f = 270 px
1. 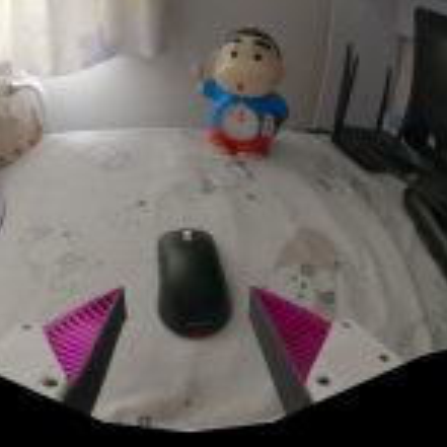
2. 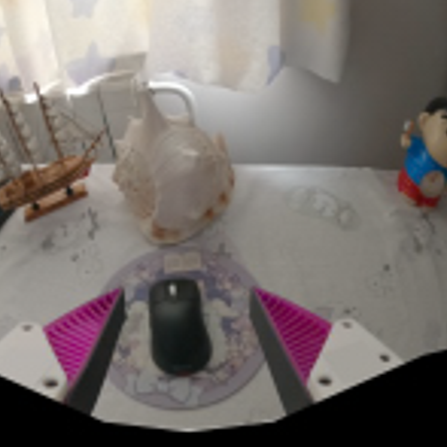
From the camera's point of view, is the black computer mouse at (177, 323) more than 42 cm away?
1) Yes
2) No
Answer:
2
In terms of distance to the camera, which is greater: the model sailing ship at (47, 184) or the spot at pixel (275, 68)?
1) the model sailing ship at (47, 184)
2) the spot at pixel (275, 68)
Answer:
2
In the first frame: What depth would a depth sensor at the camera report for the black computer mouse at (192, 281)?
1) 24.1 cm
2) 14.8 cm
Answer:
1
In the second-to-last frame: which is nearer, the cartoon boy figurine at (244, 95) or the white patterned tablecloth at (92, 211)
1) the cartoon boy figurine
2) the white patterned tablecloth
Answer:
2
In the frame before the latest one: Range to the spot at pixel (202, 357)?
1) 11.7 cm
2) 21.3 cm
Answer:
2
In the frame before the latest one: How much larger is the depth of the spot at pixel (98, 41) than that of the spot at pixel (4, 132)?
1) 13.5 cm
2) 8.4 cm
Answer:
1
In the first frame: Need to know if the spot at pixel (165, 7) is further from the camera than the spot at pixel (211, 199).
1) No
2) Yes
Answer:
2
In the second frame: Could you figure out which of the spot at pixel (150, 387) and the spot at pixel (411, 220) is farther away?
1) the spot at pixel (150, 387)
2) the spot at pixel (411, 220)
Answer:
2
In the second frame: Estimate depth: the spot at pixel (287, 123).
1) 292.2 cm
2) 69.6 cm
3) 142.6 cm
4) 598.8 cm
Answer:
2
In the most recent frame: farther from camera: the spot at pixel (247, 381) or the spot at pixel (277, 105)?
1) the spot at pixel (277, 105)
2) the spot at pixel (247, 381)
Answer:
1
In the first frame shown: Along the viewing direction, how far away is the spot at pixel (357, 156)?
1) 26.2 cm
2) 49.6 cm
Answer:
2
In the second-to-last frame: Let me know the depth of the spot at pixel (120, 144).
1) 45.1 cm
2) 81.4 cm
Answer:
1
